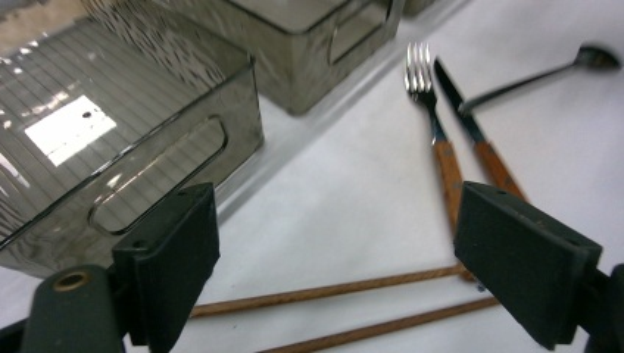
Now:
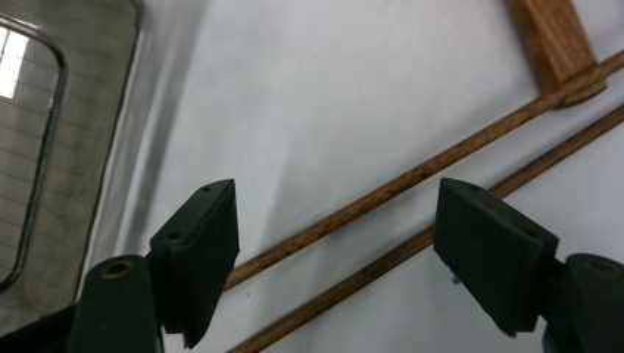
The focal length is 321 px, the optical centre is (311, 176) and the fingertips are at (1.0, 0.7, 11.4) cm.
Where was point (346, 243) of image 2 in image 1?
[327, 313]
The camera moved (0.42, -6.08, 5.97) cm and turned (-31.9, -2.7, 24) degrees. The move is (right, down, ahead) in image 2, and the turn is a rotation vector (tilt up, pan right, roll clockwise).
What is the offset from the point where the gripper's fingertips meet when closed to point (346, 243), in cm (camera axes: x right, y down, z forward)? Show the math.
Match in image 1: (327, 313)
Lens distortion: small
With the camera's turn undone = (327, 313) rotated by (31.9, 2.7, -24) degrees = (356, 111)
Disparity in y = 111 - 243 = -132 px
Pixels from centre = 111 - 176 = -65 px
Depth = (focal length * move down - pixels from centre * move ahead) / disparity = (321 * (-6.08) - (-65) * 5.97) / (-132) = (-1951.68 - (-388.05)) / (-132) = -1563.63 / (-132) = 11.8 cm
Right of the camera = (x - centre x) * depth / focal length = (346 - 311) * 11.8 / 321 = 1.3 cm
Down from the camera = (y - centre y) * depth / focal length = (243 - 176) * 11.8 / 321 = 2.5 cm
Offset = (right, down, depth) - fingertips = (1.3, 2.5, 11.8) - (1.0, 0.7, 11.4) = (0.3, 1.8, 0.4) cm
Between the fingers? maybe
